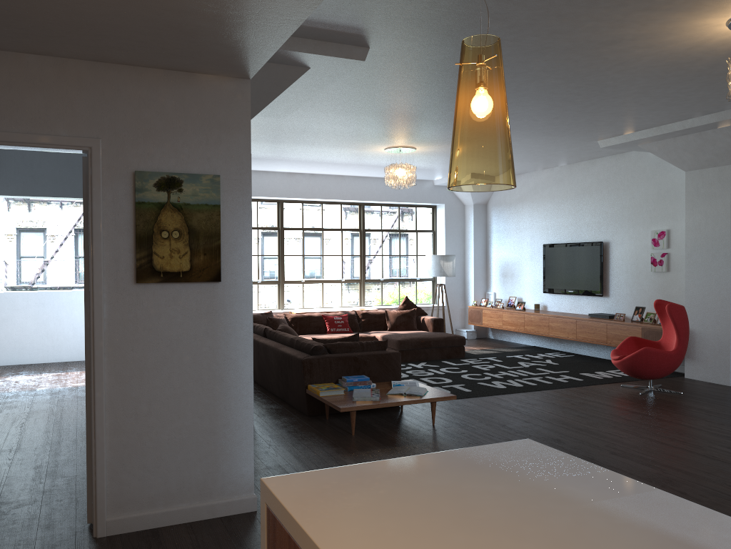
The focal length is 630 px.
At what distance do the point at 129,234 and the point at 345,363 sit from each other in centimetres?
307

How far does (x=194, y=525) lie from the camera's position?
3.48m

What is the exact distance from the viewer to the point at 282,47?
433cm

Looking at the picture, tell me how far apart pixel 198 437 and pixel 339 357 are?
2.61 meters

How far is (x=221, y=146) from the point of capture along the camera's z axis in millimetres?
3590

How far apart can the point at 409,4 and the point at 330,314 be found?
6.76m

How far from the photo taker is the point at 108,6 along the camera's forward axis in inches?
103

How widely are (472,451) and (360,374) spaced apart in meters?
4.23

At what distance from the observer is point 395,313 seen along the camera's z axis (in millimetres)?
10328

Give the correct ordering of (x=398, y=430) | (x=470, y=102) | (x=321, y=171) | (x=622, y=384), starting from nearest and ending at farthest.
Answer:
(x=470, y=102) → (x=398, y=430) → (x=622, y=384) → (x=321, y=171)

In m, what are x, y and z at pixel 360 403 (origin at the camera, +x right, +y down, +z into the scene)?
(-0.04, 1.07, 5.27)

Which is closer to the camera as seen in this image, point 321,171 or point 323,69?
point 323,69

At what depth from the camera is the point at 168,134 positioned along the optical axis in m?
3.47

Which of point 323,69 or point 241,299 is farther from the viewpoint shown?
point 323,69

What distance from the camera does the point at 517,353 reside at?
996cm

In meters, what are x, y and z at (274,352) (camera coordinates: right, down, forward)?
(-0.96, 0.82, 6.69)

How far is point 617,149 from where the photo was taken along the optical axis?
346 inches

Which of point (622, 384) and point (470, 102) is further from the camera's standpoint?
point (622, 384)

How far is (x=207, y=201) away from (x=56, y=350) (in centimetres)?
706

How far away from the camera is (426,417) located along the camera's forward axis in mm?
5884

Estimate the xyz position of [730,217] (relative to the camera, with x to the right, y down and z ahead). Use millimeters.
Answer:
(4187, -651, 7260)

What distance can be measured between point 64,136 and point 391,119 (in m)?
4.17

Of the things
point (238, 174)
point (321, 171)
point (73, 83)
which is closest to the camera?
point (73, 83)
